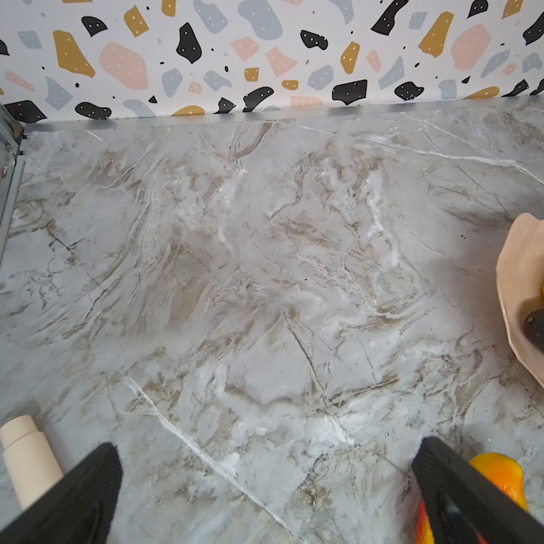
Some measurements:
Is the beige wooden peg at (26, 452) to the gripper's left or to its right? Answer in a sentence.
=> Horizontally, the beige wooden peg at (26, 452) is offset from the gripper to the left.
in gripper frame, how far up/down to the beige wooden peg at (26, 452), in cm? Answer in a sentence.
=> For the arm to point straight at the beige wooden peg at (26, 452), its up/down shift in gripper coordinates is 14.9 cm down.
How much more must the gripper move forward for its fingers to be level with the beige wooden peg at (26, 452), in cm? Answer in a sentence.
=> Moving straight along its axis, the tool tip reaches the level of the beige wooden peg at (26, 452) after 10.9 cm.
